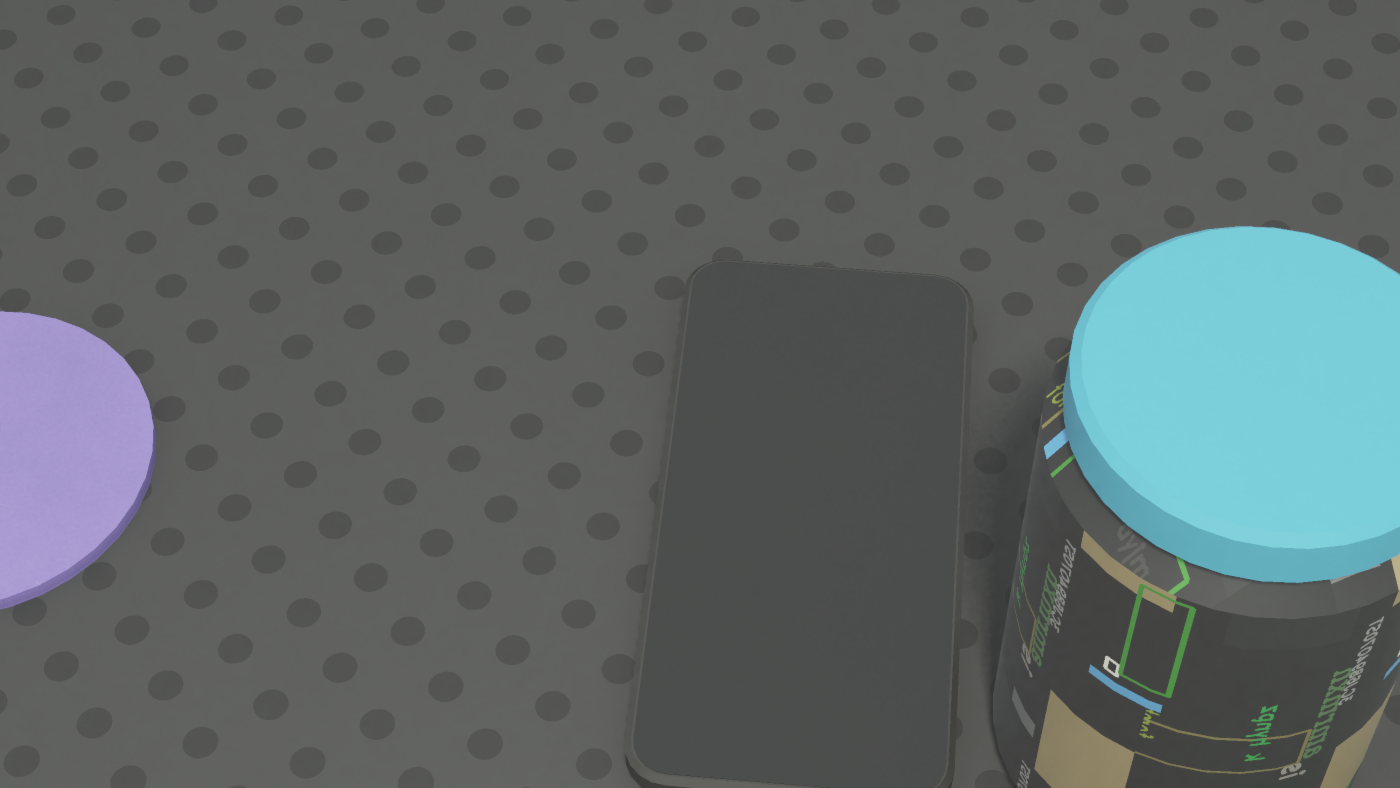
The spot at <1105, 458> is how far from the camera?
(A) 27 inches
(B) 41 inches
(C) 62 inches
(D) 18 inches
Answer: D
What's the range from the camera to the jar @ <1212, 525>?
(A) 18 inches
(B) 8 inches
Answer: A
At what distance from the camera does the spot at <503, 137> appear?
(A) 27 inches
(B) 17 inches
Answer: A
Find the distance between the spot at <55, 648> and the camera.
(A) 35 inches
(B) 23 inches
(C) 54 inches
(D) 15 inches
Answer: B
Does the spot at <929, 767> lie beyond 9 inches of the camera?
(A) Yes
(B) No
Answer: A
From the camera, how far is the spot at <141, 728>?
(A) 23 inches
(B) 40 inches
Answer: A
